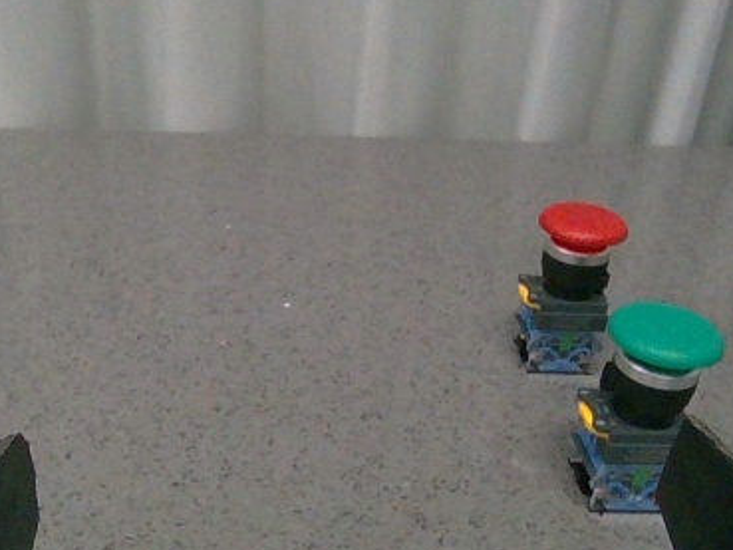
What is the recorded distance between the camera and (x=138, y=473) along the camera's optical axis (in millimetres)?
305

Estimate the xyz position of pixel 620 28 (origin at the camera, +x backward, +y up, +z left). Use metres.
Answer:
(-0.688, 0.203, -0.207)

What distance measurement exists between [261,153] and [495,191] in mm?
190

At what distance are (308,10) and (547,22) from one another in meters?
0.192

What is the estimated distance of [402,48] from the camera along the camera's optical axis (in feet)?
2.166

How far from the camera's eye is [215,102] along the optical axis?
0.668 metres

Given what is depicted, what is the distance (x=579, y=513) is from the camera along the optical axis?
31.1cm

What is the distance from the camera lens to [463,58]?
2.252 ft

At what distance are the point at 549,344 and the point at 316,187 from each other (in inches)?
10.00

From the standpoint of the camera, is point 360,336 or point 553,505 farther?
point 360,336

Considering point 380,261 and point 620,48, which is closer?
point 380,261

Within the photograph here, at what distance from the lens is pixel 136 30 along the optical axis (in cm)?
63.9

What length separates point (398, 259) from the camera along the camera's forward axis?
490 millimetres

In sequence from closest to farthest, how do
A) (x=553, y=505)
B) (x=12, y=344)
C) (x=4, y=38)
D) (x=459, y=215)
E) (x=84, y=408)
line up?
(x=553, y=505) < (x=84, y=408) < (x=12, y=344) < (x=459, y=215) < (x=4, y=38)

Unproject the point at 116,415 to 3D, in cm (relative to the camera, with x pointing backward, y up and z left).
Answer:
(-33.6, -6.2, 11.0)

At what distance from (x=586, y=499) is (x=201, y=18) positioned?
48.1cm

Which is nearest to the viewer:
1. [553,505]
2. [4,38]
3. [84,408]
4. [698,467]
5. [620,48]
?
[698,467]

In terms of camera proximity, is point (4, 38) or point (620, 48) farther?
point (620, 48)

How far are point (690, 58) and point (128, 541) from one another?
0.603 m

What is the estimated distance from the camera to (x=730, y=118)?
0.732m

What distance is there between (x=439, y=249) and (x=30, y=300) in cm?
24.7

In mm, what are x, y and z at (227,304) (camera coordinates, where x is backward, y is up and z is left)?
(-427, -16, 76)

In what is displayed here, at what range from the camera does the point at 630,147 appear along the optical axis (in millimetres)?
717
